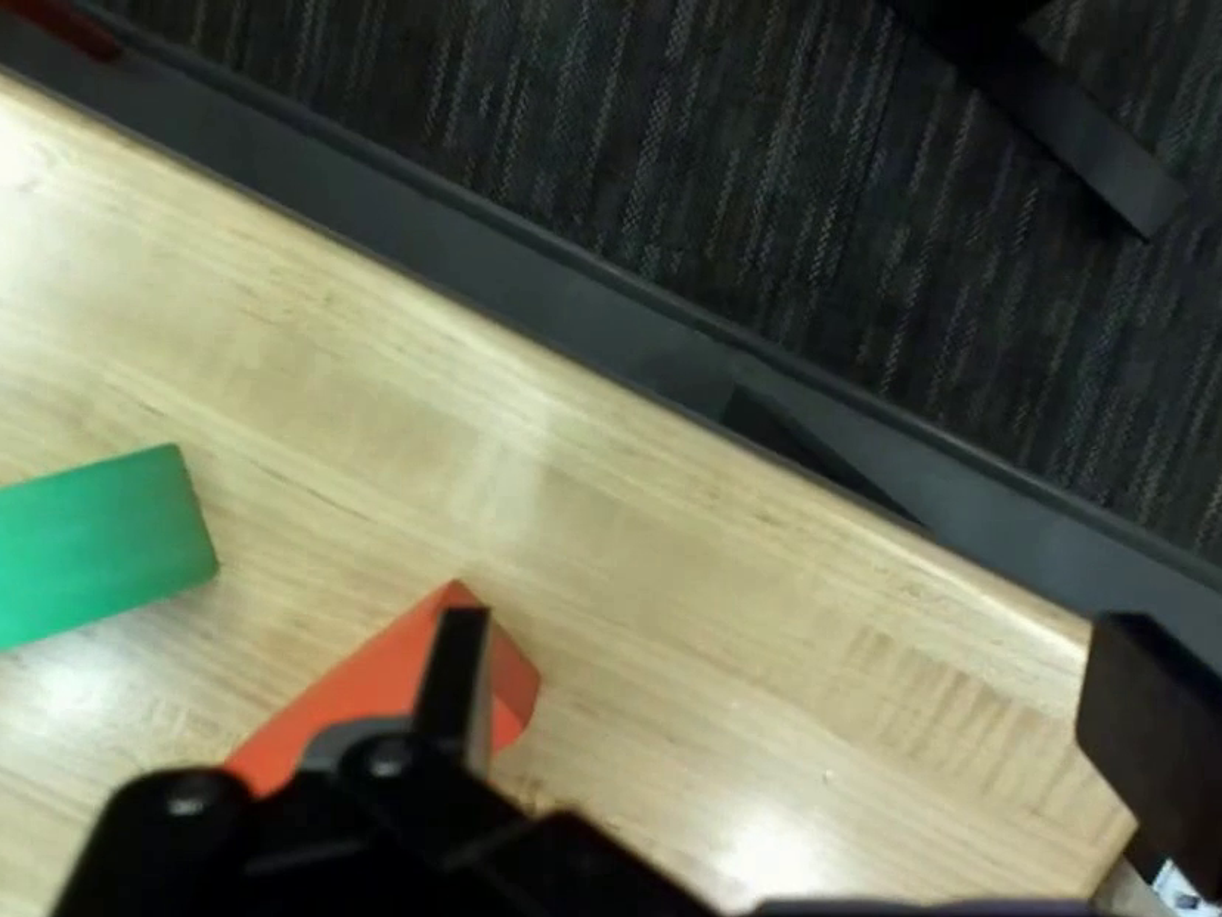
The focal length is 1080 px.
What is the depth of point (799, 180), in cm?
119.8
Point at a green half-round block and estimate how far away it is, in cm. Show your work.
Position in the image: (42, 555)
Edges: (25, 484), (71, 627)
Size in pixels = sqrt((71 - 25)^2 + (627 - 484)^2) = 150 px
Real size: about 3.5 cm
Depth = focal length * real size / size in pixels = 1080 * 3.5 / 150 = 25.2 cm
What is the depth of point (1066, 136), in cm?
112.9
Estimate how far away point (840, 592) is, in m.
0.280
